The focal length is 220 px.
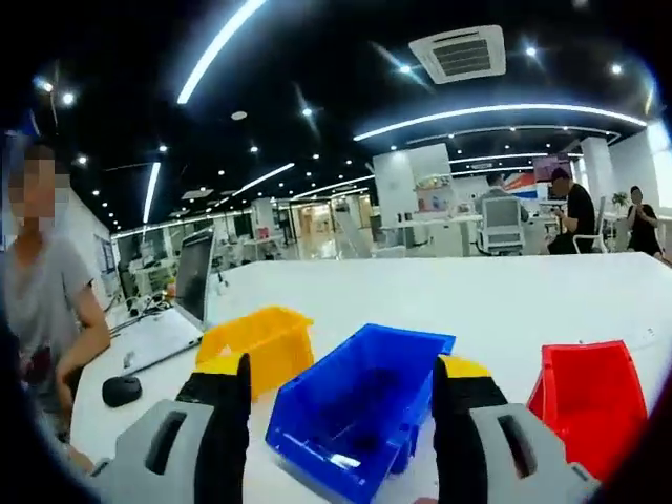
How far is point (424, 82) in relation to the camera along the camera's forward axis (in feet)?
6.97

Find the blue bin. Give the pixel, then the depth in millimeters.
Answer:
[352,415], 191 millimeters

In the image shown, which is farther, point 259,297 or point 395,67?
point 395,67

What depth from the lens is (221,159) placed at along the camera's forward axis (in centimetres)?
351.1

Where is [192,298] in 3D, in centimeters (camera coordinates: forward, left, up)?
(46.0, 37.3, -11.3)

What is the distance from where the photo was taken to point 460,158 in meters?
4.86

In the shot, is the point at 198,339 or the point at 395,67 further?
the point at 395,67

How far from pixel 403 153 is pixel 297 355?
529.2 cm

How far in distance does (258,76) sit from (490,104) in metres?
3.45

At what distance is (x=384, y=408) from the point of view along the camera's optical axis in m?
0.19

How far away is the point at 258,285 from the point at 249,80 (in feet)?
7.94

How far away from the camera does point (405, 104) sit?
2.74 m

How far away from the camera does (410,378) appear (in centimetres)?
20.3

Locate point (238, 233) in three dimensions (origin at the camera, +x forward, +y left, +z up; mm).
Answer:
(5124, 2549, 505)

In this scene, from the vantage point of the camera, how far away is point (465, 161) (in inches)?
191.57

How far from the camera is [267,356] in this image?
24.3cm

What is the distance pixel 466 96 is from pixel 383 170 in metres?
2.92

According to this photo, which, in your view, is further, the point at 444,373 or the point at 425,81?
the point at 425,81
